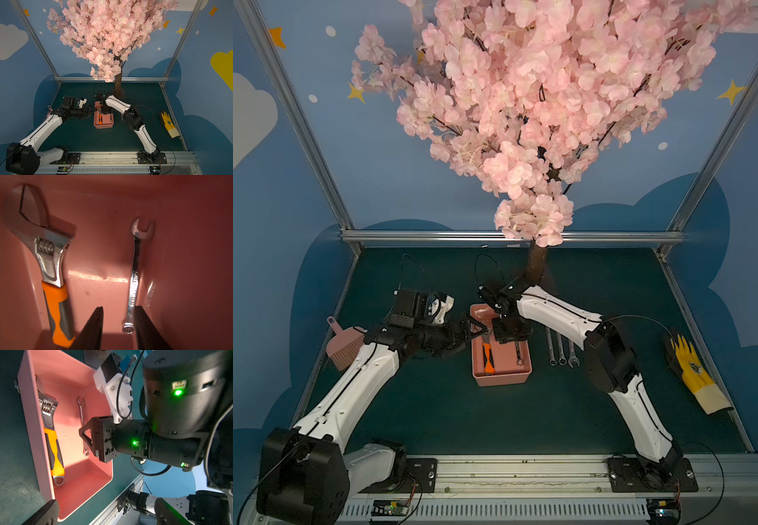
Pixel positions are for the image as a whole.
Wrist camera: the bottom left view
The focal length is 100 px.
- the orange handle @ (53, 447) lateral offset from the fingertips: 0.109 meters left
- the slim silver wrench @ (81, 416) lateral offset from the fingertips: 0.068 meters left
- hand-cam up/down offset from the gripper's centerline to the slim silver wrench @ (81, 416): 0.021 meters up
